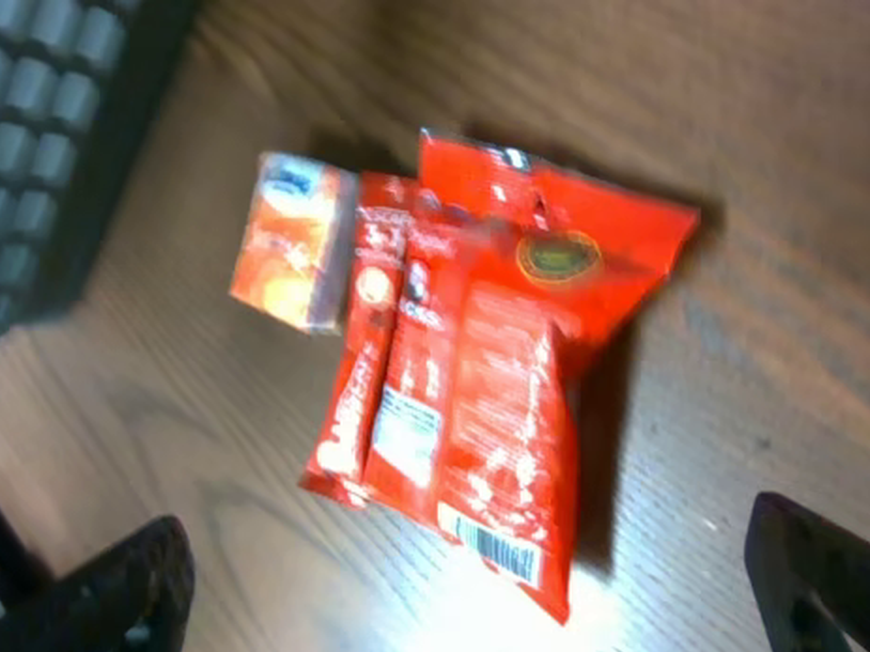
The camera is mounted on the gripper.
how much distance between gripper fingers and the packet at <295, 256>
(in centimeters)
Close to 20.8 centimeters.
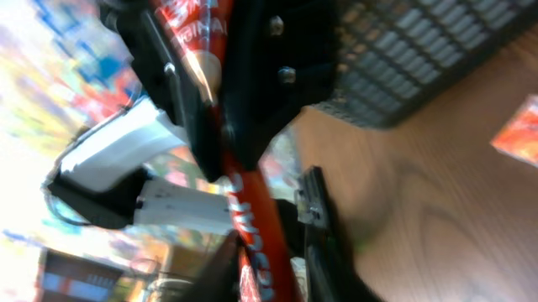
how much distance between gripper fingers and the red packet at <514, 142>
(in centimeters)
Close to 36.8 centimeters.
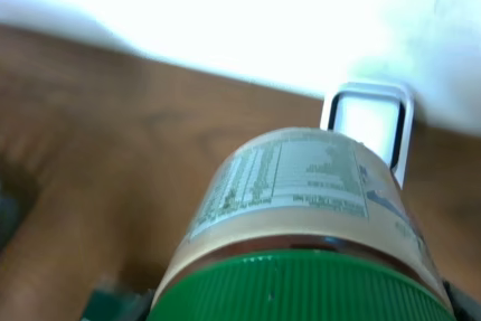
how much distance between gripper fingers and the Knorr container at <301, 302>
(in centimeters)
Close to 4.0 centimeters.
